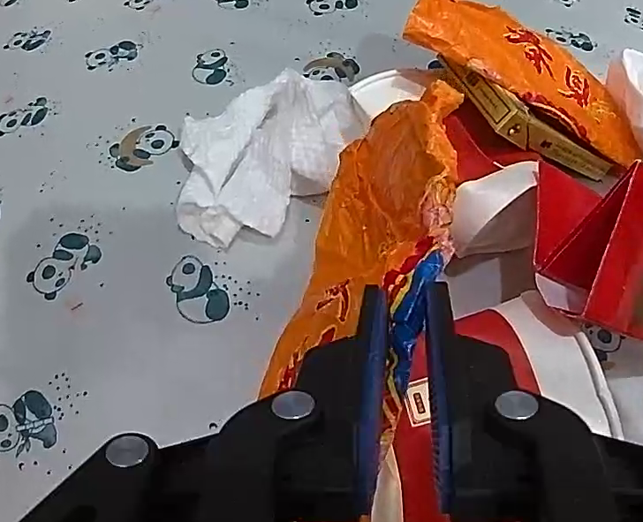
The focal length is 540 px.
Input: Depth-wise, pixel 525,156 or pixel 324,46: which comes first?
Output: pixel 525,156
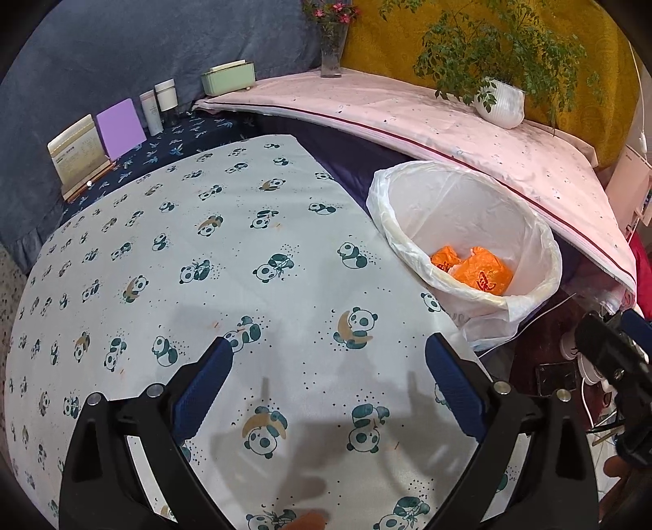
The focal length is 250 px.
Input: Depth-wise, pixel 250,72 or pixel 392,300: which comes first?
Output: pixel 392,300
